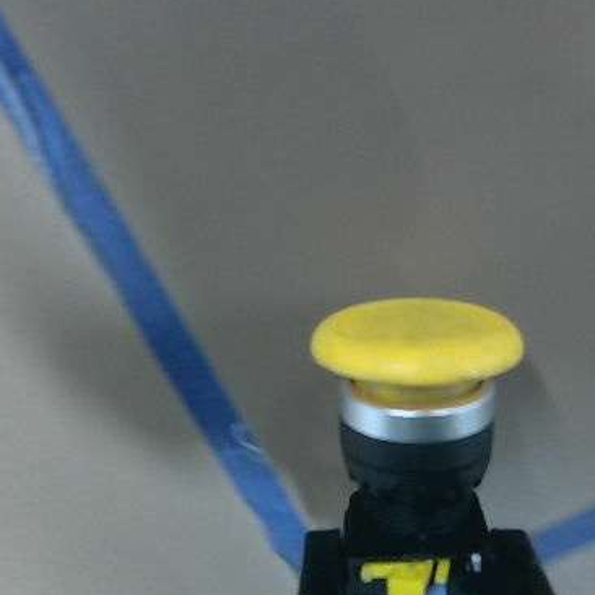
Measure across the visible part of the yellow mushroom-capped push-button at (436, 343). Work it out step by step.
Actual span ≈ 4.1 cm
Edges: (311, 343), (522, 343)
Span in pixels = 522 - 311 = 211 px
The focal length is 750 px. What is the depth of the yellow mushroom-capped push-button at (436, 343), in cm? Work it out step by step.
Distance from the camera = focal length · actual span / span in pixels = 750 · 4.1 / 211 = 14.6 cm
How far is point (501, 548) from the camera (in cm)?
14.7
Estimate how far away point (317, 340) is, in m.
0.147
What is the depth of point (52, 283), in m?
0.184
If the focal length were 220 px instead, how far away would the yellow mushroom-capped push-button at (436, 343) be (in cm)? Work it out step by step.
Distance from the camera = focal length · actual span / span in pixels = 220 · 4.1 / 211 = 4.3 cm
